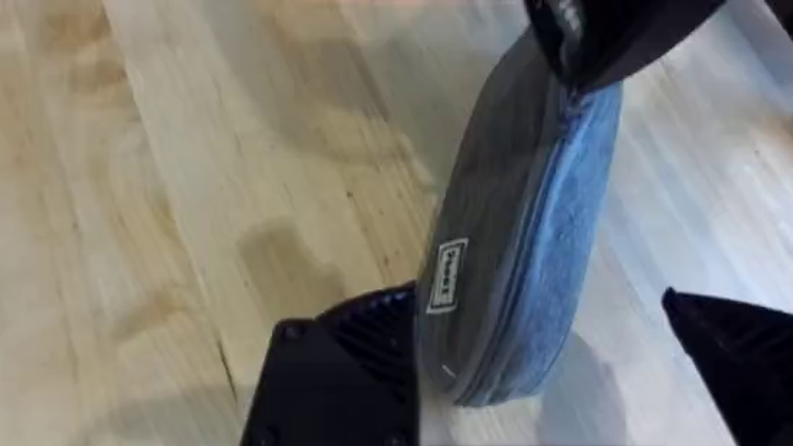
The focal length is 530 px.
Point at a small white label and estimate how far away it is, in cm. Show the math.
Position in the image: (443, 303)
Edges: (440, 314), (453, 241)
Size in the image = sqrt((453 - 440)**2 + (314 - 241)**2) = 74 px
Actual size ~ 3.1 cm
Depth = focal length * actual size / size in the image = 530 * 3.1 / 74 = 22.2 cm
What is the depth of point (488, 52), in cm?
35.3
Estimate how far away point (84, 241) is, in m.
0.280
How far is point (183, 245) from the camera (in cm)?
28.6
